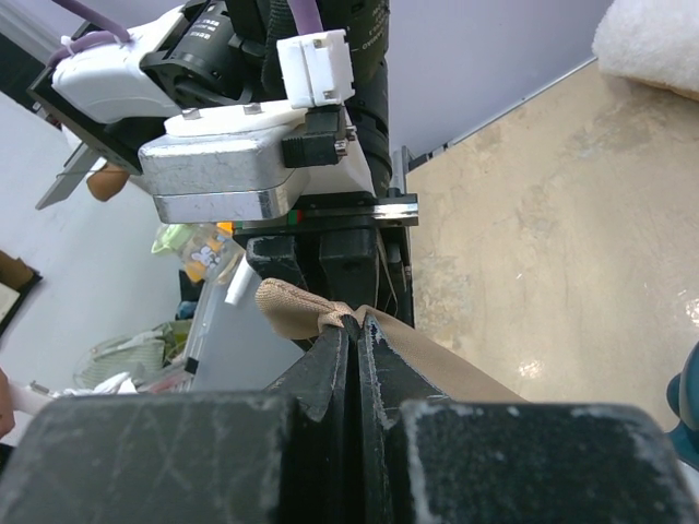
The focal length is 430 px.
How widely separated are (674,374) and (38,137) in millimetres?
2654

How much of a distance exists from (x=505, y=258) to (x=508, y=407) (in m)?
0.501

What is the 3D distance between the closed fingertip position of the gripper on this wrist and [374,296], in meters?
0.038

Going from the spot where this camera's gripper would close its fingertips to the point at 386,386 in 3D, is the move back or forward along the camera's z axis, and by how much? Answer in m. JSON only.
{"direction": "back", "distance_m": 0.068}

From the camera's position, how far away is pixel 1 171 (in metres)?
1.946

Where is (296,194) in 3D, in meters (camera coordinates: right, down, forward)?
(-0.020, -0.023, 0.137)

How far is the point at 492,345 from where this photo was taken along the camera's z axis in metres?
0.459

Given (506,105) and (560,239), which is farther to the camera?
(506,105)

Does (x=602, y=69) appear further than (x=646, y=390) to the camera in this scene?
Yes

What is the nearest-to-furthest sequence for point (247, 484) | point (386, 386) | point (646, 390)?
point (247, 484) → point (386, 386) → point (646, 390)

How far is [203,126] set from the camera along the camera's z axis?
0.403 ft

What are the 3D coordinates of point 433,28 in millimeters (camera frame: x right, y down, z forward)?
(107, -344, 611)

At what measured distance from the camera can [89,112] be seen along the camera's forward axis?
37.3cm

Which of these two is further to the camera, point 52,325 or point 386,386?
point 52,325

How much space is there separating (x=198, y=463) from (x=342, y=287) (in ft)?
0.495

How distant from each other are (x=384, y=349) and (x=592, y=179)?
1.549 feet

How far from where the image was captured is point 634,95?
502mm

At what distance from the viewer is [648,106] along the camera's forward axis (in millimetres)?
480

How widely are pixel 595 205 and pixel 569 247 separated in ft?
0.179

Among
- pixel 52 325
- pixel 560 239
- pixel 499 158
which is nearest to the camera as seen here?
pixel 560 239

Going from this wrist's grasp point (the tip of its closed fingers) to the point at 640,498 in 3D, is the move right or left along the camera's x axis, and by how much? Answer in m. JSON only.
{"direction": "right", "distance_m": 0.021}

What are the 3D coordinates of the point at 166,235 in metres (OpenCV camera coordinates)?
(-0.390, -0.068, 0.870)

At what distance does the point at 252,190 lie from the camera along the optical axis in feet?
0.392

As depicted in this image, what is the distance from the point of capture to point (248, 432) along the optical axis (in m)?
0.032

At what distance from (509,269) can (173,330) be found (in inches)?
75.97

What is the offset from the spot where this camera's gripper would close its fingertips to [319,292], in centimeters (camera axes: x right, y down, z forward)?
(-1.6, -0.7, 4.2)

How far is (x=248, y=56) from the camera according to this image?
21.0cm
